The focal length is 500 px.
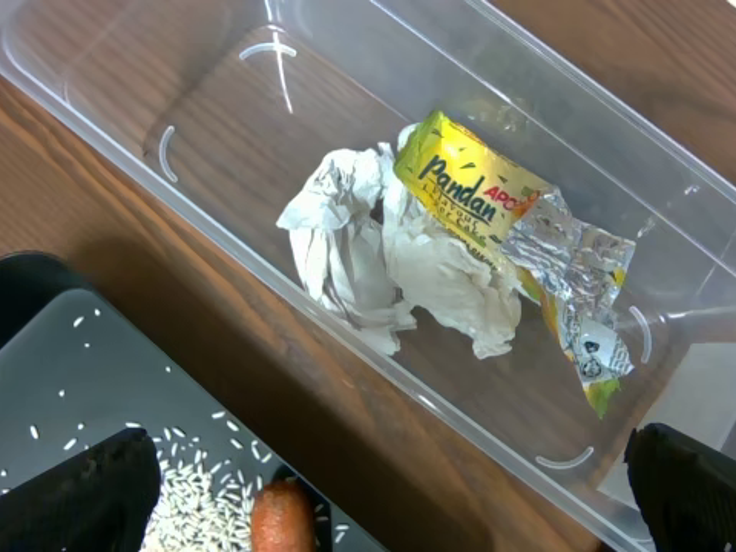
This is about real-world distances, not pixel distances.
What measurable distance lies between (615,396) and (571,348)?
3.96 inches

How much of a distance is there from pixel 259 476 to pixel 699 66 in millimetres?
355

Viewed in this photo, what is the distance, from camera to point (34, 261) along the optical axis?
220mm

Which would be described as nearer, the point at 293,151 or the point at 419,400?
the point at 419,400

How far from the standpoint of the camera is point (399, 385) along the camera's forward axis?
0.820 feet

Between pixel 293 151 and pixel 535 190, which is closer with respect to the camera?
pixel 535 190

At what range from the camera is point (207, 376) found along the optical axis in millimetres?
251

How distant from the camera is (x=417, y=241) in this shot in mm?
226

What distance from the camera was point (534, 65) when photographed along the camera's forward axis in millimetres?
198

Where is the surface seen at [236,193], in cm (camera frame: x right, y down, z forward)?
(-6.9, -4.4, 26.8)

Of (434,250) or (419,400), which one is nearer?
(434,250)

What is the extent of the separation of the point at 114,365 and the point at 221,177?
10.9 centimetres

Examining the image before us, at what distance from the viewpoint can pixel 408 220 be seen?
0.754ft

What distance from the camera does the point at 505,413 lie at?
0.255 metres

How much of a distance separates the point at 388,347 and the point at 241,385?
7.7 cm

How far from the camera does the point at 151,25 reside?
282mm

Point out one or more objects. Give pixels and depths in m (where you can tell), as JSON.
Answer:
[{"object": "orange carrot", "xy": [282, 522], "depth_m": 0.212}, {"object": "clear tub", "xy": [97, 91]}, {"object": "yellow-green wrapper", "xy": [486, 192], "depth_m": 0.237}, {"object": "crumpled white tissue", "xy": [371, 253], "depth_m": 0.239}]

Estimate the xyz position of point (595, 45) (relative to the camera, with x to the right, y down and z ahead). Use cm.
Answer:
(14.3, -14.5, 30.4)
